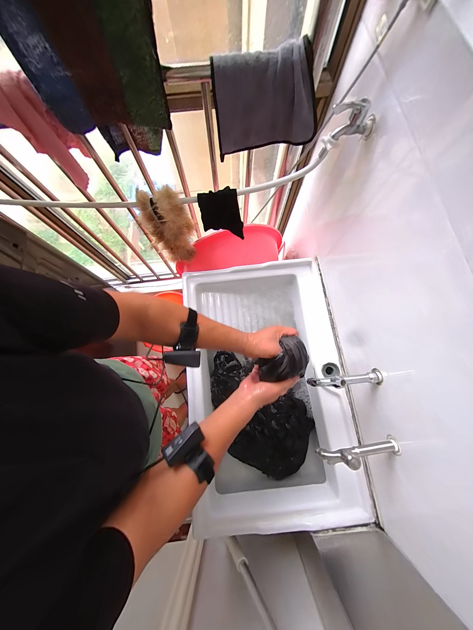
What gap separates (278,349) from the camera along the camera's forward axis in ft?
1.443

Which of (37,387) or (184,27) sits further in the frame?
(184,27)

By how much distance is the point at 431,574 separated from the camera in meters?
0.423

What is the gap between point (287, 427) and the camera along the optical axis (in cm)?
71.3

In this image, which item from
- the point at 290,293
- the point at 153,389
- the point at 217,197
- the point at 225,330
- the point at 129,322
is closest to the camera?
the point at 129,322

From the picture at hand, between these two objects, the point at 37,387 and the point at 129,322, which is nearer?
the point at 37,387

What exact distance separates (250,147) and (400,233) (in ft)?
1.950

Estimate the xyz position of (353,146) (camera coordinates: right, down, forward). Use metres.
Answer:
(0.371, -0.534, 0.646)

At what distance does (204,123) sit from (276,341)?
668mm

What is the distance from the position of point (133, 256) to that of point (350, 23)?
140.9 centimetres

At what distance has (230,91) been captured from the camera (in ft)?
1.591

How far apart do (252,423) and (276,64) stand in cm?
96.0

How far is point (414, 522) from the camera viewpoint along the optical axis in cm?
49.8

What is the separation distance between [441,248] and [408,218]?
141 mm

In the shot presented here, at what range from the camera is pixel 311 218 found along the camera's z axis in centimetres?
92.6

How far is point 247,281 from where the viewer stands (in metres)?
0.788

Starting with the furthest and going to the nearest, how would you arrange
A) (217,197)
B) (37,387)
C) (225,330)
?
(217,197) > (225,330) > (37,387)

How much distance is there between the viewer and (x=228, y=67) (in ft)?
1.451

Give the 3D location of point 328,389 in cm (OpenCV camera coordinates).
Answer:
(29.4, 23.7, 65.1)

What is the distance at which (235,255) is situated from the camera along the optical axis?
887mm

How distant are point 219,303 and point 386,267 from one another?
67.5 cm

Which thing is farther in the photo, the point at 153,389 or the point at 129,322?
the point at 153,389

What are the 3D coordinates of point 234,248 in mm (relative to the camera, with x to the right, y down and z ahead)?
(-11, -284, 866)
